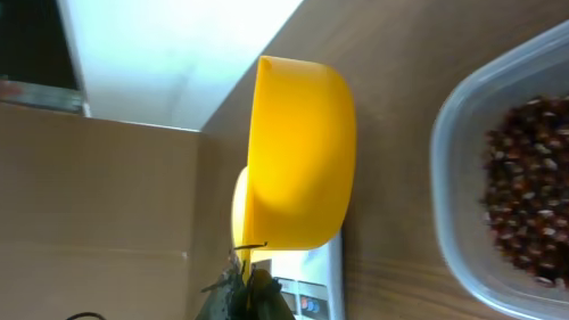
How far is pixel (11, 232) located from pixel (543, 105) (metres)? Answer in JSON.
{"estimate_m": 1.246}

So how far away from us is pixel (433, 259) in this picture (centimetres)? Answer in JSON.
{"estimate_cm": 30.2}

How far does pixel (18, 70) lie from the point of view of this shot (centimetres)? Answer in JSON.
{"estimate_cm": 110.4}

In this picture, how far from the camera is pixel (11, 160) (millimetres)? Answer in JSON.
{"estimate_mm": 1034}

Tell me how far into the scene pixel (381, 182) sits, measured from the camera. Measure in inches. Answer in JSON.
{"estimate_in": 14.5}

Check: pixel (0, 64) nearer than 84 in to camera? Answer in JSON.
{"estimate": true}

